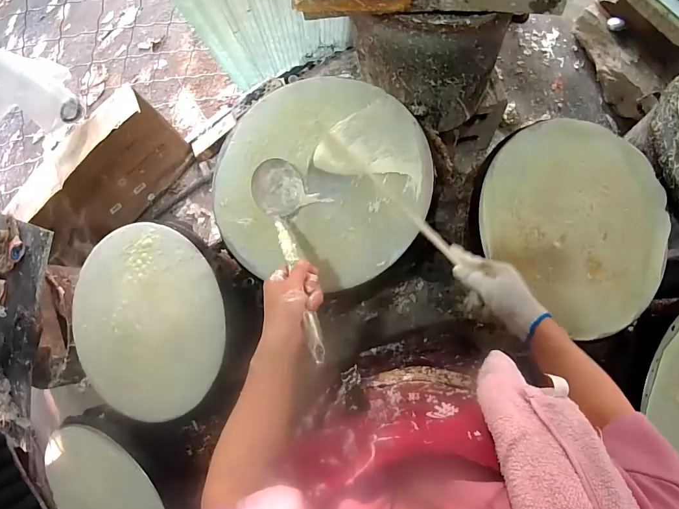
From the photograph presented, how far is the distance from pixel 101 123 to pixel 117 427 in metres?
0.952

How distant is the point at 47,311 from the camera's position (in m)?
0.845

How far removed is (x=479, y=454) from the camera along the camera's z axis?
0.851ft

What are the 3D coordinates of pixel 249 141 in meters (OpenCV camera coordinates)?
(-0.162, -0.204, 0.689)

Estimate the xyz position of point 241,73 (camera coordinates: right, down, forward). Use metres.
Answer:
(-0.353, -0.658, 1.314)

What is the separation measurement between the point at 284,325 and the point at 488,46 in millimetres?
702

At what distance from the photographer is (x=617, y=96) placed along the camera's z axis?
4.219 feet

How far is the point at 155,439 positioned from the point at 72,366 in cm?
31.7

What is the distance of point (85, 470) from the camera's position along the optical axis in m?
0.649

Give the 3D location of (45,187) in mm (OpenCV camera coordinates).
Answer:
(-1006, -231, 1083)

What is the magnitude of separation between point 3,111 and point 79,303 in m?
0.798

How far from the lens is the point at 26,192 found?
111.9 cm

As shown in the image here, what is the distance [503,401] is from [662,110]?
77.6 centimetres

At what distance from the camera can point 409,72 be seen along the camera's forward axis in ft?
2.574

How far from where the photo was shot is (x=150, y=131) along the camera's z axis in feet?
4.685

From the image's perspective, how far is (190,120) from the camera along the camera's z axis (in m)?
1.676

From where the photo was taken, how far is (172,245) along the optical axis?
27.62 inches
